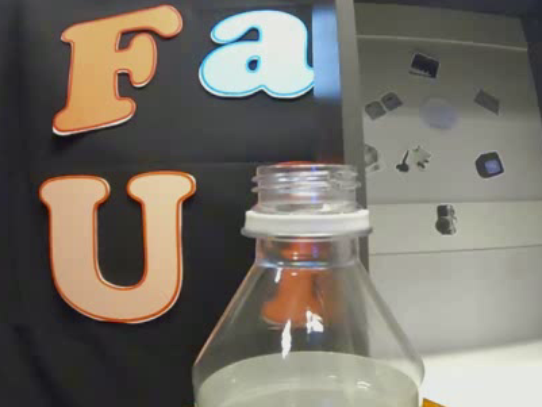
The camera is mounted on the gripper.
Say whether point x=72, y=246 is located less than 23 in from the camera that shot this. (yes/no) No
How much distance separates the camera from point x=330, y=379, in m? 0.09 m
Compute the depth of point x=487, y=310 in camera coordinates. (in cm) 55 cm
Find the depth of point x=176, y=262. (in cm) 75 cm
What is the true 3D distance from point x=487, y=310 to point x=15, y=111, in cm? 101 cm
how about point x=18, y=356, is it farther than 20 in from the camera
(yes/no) Yes
